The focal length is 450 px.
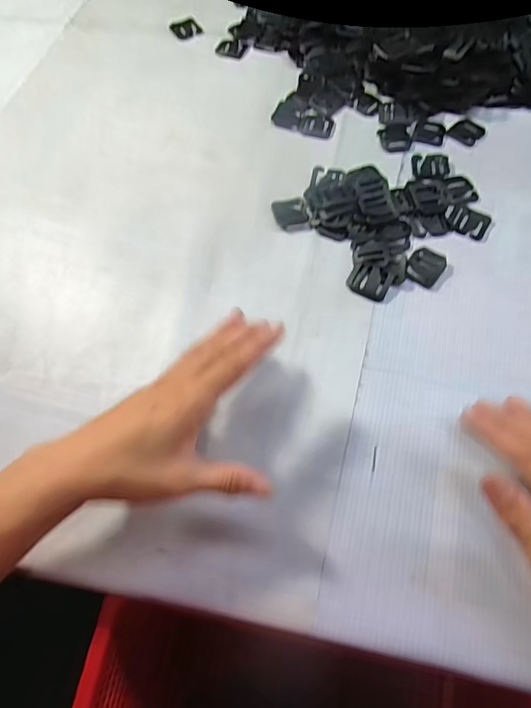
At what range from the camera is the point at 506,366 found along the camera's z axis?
35.0cm

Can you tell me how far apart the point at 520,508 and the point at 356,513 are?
100 mm

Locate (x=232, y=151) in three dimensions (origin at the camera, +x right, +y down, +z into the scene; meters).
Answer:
(-0.033, -0.209, 0.469)

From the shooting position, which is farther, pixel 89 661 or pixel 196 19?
pixel 196 19

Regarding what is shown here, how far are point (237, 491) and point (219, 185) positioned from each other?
0.306 metres

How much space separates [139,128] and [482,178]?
13.86 inches

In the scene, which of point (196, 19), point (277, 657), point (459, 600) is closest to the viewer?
point (459, 600)

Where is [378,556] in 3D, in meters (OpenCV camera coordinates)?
(0.073, 0.131, 0.293)

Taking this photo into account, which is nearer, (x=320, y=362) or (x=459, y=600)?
(x=459, y=600)

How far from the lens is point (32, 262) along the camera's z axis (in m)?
0.411

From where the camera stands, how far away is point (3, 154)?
0.481m

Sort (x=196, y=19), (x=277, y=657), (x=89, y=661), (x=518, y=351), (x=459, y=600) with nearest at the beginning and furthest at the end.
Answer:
(x=459, y=600), (x=89, y=661), (x=518, y=351), (x=277, y=657), (x=196, y=19)

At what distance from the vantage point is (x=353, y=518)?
0.304 metres

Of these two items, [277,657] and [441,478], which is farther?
[277,657]

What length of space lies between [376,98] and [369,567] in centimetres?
46.8

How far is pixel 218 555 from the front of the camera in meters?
0.294

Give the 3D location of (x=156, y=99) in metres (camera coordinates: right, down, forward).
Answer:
(-0.121, -0.284, 0.506)

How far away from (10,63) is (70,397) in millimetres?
467

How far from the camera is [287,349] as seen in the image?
0.362 meters

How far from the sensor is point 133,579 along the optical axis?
29.1 cm

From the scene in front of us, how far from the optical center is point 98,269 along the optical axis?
1.336 feet

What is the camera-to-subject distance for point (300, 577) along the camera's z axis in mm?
288

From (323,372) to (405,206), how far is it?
18.1cm
